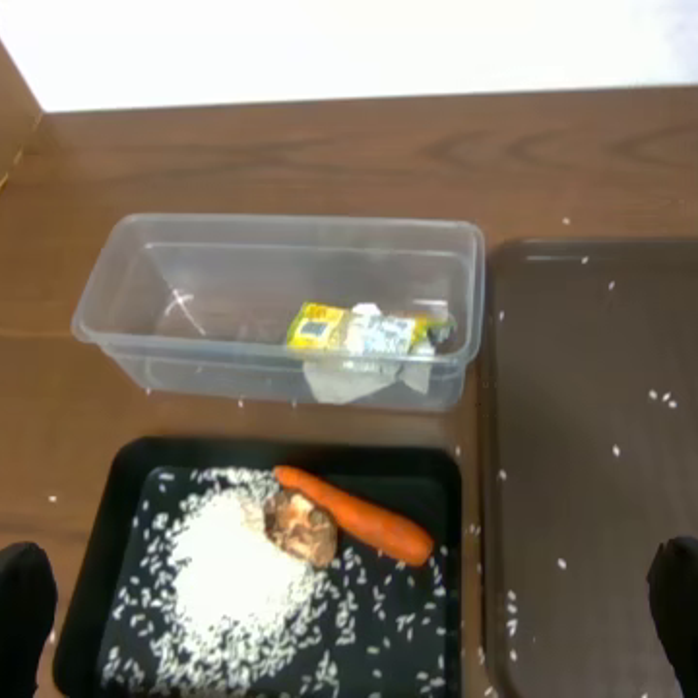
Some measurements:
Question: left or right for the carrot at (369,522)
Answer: Easy: right.

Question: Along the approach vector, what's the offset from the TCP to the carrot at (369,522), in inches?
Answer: The carrot at (369,522) is 11 inches ahead.

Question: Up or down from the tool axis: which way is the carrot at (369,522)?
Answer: The gripper should go down.

